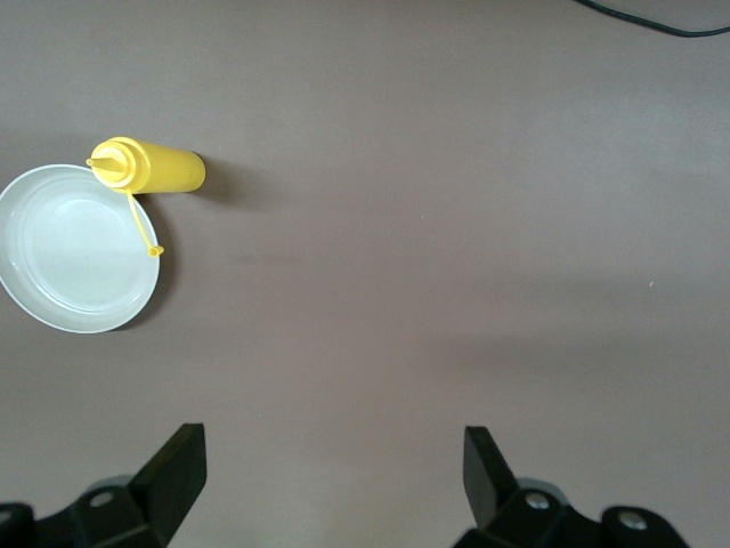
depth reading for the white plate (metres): 0.526
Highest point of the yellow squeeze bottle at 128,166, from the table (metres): 0.163
